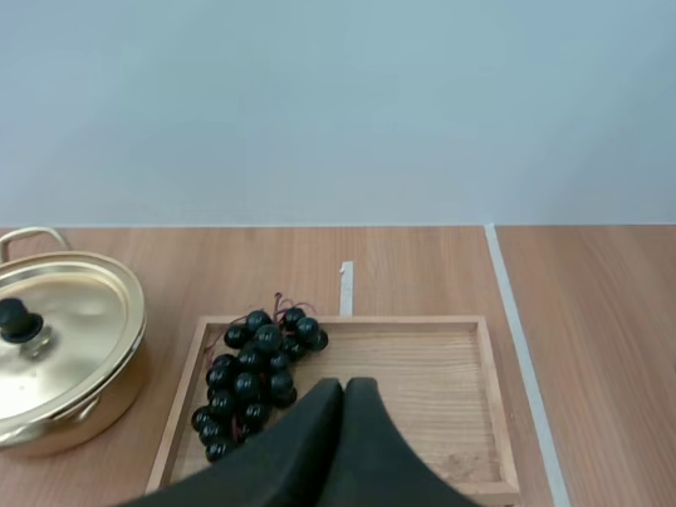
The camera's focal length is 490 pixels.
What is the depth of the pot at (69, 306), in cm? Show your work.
Actual size ≈ 16.5 cm
Edge pixels: (70, 249), (70, 446)
Size in pixels = 446 − 249 = 197 px
Distance = focal length × actual size ÷ size in pixels = 490 × 16.5 ÷ 197 = 41.0 cm
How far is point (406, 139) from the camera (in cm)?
48.8
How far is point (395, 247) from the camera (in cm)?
54.5
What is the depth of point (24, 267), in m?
0.41
